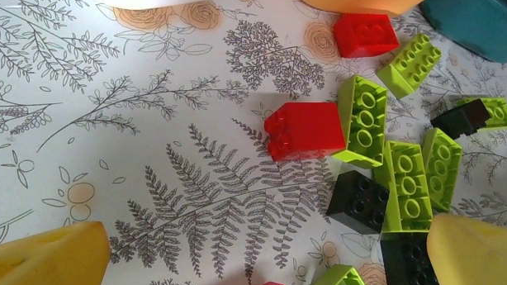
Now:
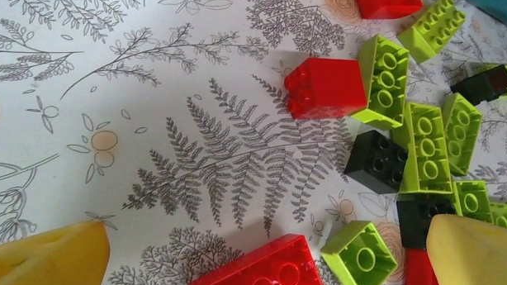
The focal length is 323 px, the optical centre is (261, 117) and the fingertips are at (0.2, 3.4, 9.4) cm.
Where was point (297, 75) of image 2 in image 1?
[276, 119]
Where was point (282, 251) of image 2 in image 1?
out of view
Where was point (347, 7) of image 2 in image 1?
[326, 47]
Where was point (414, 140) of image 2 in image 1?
[394, 178]
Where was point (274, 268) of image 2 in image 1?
out of view
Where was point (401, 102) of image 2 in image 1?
[381, 141]
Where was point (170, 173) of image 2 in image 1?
[148, 224]
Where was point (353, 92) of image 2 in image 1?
[332, 135]
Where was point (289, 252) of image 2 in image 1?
out of view
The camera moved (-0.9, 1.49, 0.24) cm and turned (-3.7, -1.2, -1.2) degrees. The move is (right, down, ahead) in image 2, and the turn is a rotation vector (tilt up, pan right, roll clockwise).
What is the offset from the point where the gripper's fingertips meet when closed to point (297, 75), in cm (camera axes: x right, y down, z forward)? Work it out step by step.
Same point in image 1: (276, 119)
Lens distortion: small
Without the rotation = (276, 119) rotated by (3.7, 1.2, 1.2) degrees = (283, 98)
Shift in y = 98 - 75 = 23 px
Pixels from centre = 98 - 117 = -19 px
Depth = (focal length * move down - pixels from centre * move ahead) / shift = (323 * 1.49 - (-19) * 0.24) / 23 = (481.27 - (-4.56)) / 23 = 485.83 / 23 = 21.1 cm
Right of the camera = (x - centre x) * depth / focal length = (297 - 261) * 21.1 / 323 = 2.4 cm
Down from the camera = (y - centre y) * depth / focal length = (75 - 117) * 21.1 / 323 = -2.7 cm
From the fingertips = (right, down, depth) - fingertips = (2.4, -2.7, 21.1) - (0.2, 3.4, 9.4) = (2.2, -6.1, 11.7) cm
Would closing now pinch that exact spot? no
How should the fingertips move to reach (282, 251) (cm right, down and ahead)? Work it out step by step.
Same point in image 1: out of view, so can't triangulate
Depth: about 17.2 cm
Right of the camera = (x - centre x) * depth / focal length = (282 - 261) * 17.2 / 323 = 1.1 cm
Down from the camera = (y - centre y) * depth / focal length = (251 - 117) * 17.2 / 323 = 7.1 cm
From the fingertips = (right, down, depth) - fingertips = (1.1, 7.1, 17.2) - (0.2, 3.4, 9.4) = (0.9, 3.7, 7.8) cm
Would closing now pinch that exact spot? no
